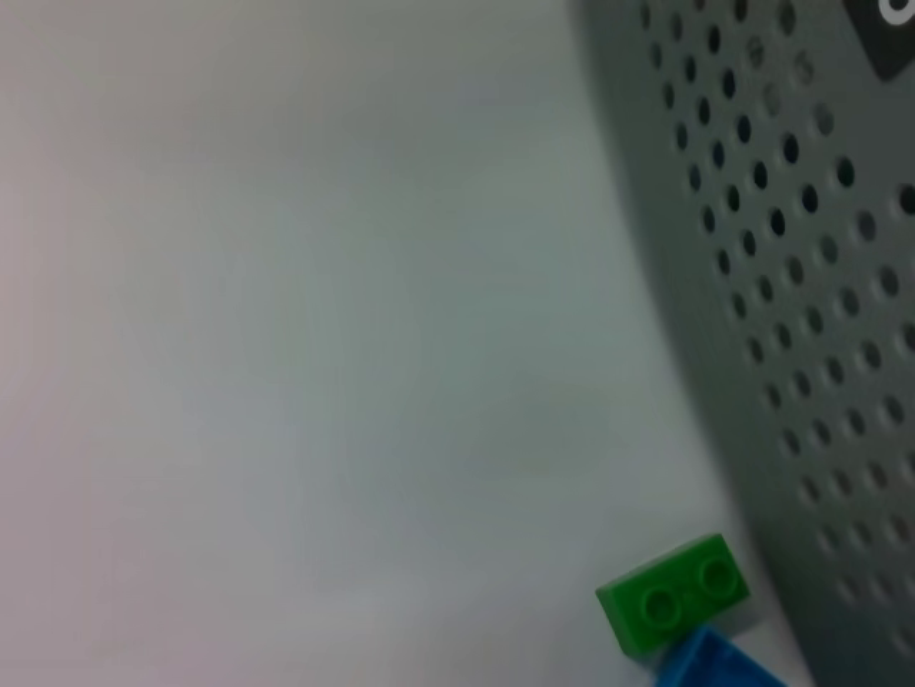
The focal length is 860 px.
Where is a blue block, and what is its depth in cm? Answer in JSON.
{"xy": [706, 659], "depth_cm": 20.2}
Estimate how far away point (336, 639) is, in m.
0.188
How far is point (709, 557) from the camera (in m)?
0.204
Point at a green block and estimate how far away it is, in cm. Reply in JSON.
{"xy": [659, 601], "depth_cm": 19.9}
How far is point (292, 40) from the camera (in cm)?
22.8
